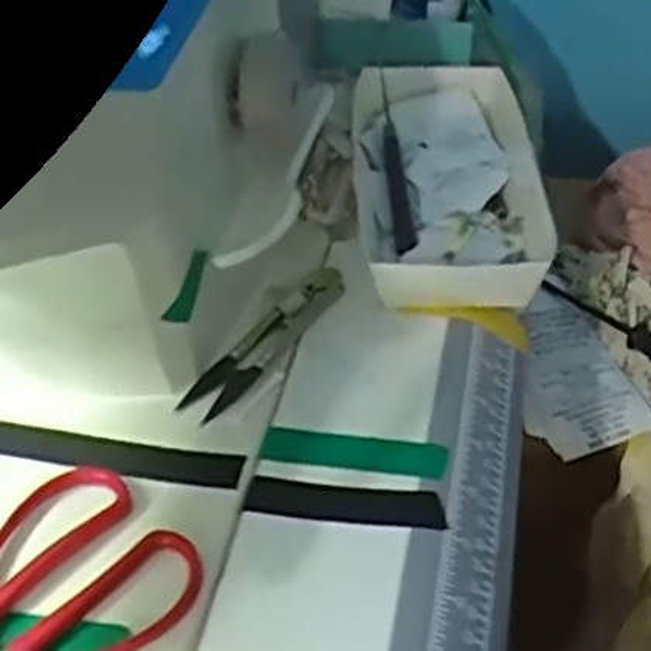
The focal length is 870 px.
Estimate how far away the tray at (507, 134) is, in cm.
46.6
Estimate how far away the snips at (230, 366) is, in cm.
39.8
